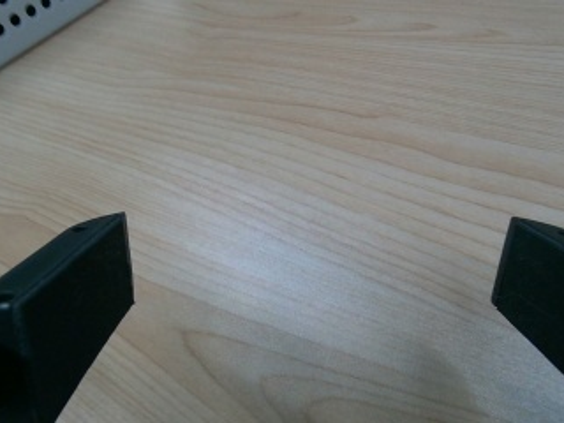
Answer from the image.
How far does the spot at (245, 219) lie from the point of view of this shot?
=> About 15.3 centimeters.
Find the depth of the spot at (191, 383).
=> About 11.5 centimeters.
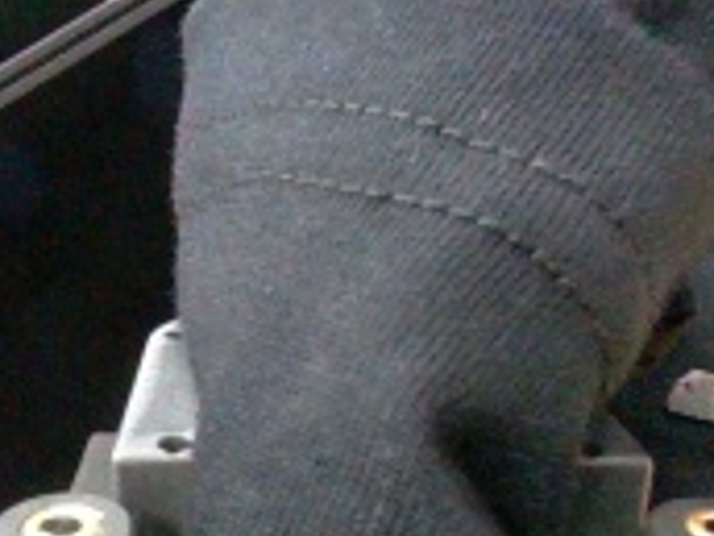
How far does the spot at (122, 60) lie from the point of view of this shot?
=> About 105.5 centimeters.
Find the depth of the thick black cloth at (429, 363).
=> About 7.1 centimeters.
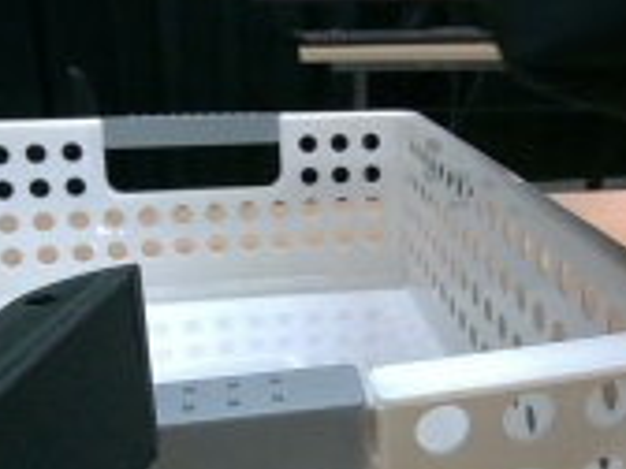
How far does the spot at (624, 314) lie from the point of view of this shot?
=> About 16.2 centimeters.
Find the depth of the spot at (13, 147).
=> About 38.6 centimeters.
